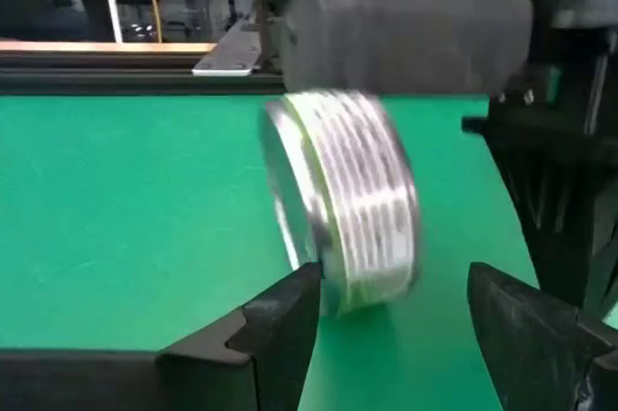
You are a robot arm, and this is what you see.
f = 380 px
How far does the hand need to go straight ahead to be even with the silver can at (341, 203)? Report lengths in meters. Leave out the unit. 0.010
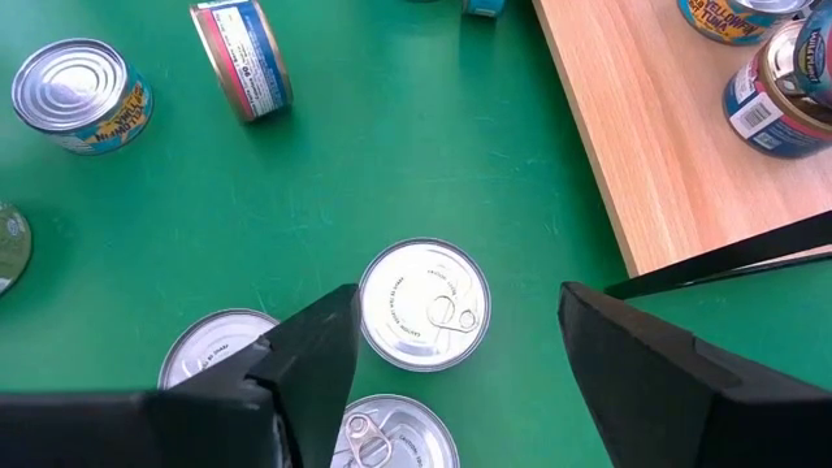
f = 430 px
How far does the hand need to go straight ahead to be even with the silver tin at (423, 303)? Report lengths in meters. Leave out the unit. 0.144
